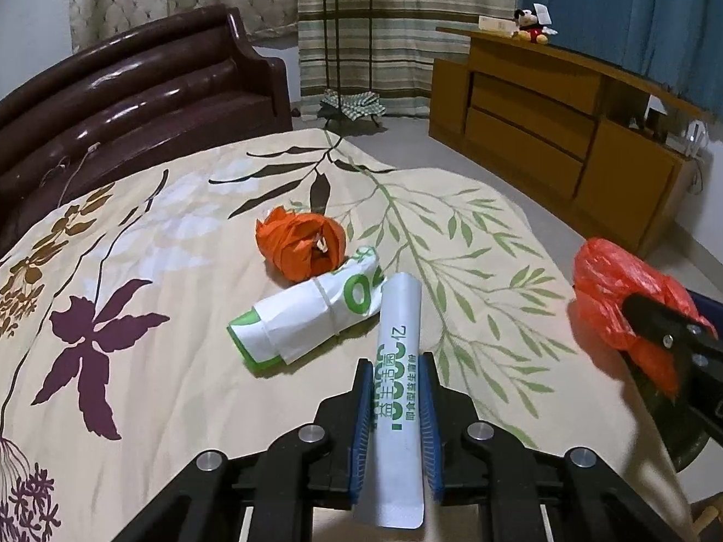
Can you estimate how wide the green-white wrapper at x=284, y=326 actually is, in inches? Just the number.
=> 1.2
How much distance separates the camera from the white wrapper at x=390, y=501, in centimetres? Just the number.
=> 8.5
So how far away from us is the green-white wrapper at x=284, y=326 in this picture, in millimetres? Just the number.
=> 146
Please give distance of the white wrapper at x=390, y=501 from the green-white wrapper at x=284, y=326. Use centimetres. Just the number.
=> 9.0
